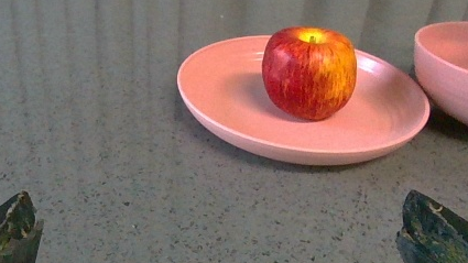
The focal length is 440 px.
estimated width of the apple: 3 in
the shallow pink plate near (219, 79) depth (from camera): 16 in
3D distance between the apple near (309, 63) and the shallow pink plate near (219, 79): 4 in
